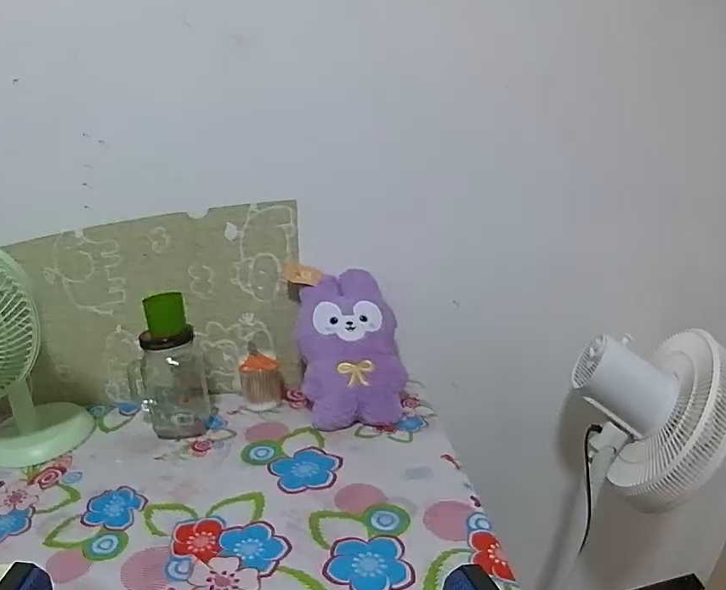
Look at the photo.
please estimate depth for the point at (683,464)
Roughly 58.7 centimetres.
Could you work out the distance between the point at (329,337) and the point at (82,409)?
38.1 centimetres
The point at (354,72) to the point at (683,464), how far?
It's about 68.1 centimetres.
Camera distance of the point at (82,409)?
Somewhere near 67.7 centimetres.
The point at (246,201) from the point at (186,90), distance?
My estimate is 18.5 centimetres.
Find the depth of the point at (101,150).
66.7 centimetres from the camera.
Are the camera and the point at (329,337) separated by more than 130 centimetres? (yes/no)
no
